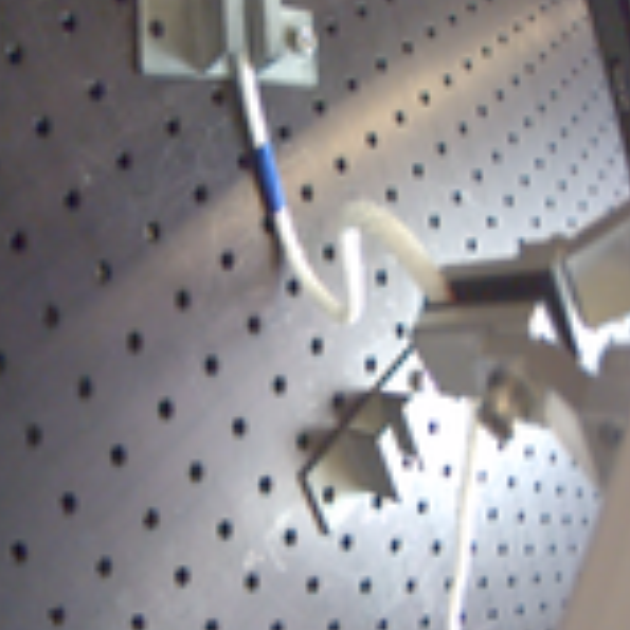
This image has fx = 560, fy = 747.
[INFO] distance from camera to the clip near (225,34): 21.6 centimetres.
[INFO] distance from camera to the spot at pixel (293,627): 25.8 centimetres.
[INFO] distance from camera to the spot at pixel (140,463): 21.6 centimetres.
